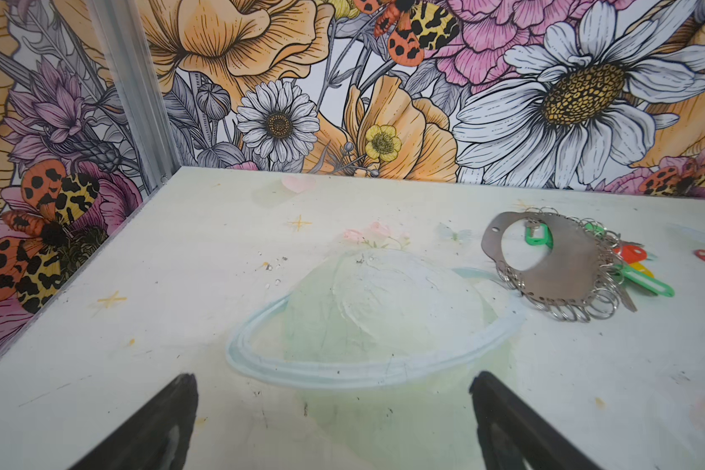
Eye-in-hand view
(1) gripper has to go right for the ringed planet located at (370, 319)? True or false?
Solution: True
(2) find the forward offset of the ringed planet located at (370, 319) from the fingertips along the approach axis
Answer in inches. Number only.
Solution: 5.2
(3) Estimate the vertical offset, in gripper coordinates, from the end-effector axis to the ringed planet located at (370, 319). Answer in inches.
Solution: down: 3.7
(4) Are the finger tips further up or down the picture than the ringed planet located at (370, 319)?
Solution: Down
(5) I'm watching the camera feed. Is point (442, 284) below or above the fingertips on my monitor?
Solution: Above
